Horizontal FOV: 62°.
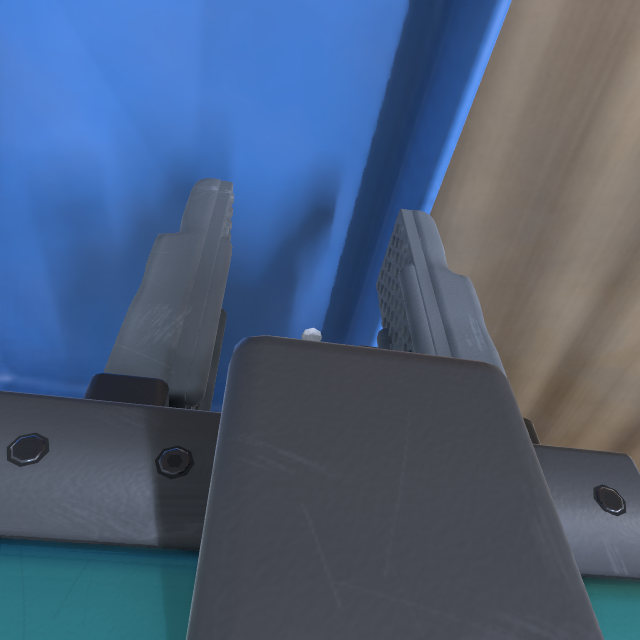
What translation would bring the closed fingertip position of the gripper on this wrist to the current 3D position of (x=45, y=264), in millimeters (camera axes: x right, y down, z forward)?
(-130, -2, 100)

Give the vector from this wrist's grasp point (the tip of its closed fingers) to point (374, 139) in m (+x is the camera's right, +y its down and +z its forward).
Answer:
(0.025, -0.047, 0.053)

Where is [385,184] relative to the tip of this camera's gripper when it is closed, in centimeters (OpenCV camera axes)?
(3.0, -3.2, 6.5)

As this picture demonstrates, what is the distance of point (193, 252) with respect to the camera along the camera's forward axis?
116 millimetres

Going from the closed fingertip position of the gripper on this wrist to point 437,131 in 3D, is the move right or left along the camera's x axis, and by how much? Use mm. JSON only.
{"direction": "right", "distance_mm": 40}

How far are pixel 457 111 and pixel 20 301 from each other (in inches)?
9.24

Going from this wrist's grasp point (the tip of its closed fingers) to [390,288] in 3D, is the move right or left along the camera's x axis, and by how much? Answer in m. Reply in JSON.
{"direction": "right", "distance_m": 0.022}

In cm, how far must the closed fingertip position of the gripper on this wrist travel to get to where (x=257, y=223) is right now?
8.6

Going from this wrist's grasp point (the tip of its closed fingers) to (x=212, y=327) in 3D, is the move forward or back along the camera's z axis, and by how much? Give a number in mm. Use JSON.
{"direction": "back", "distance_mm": 54}

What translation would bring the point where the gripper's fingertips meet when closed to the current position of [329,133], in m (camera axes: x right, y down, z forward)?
(0.007, -0.049, 0.052)

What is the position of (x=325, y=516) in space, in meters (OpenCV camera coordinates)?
(0.000, 0.016, 0.042)

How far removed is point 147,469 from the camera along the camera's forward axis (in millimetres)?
66

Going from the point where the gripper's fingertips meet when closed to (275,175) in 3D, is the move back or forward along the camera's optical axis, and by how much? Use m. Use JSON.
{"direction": "forward", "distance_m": 0.065}

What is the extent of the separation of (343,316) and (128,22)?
0.156m

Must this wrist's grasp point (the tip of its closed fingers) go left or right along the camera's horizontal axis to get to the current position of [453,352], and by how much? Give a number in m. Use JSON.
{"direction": "right", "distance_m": 0.030}

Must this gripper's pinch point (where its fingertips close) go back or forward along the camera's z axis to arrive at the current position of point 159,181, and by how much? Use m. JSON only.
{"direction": "forward", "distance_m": 0.068}

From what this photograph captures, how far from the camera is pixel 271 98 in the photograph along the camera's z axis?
0.656ft

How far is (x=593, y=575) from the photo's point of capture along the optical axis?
0.067 m

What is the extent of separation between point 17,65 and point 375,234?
0.153 meters

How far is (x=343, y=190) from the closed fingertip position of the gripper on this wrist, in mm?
76
